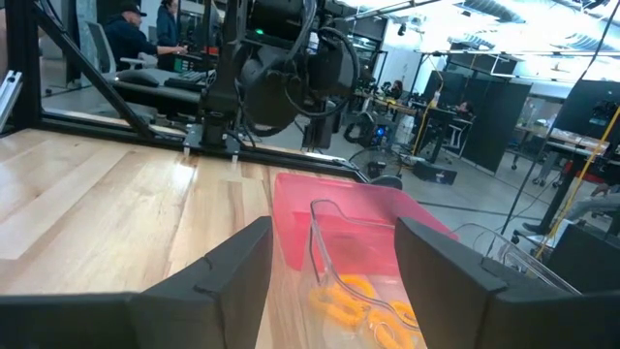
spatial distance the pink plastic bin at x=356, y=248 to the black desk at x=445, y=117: 4446 mm
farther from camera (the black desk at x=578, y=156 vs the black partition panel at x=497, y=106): the black partition panel
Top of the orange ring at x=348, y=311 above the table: 43 mm
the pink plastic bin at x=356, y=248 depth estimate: 405 mm
